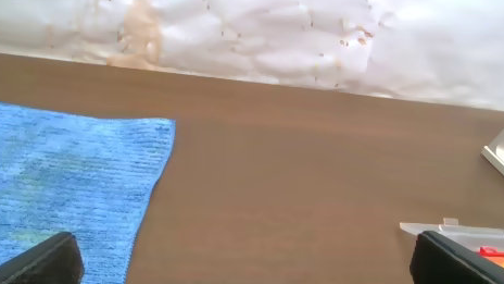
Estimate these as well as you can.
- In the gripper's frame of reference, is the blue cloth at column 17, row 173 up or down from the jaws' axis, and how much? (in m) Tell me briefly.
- It's 0.123 m down.
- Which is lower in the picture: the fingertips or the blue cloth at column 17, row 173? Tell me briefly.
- In the picture, the fingertips appear lower than the blue cloth at column 17, row 173.
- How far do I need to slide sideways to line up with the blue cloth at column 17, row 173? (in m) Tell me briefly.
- Roughly 0.230 m left for the blue cloth.
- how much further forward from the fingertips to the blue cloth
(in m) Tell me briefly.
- The blue cloth is 0.201 m ahead.
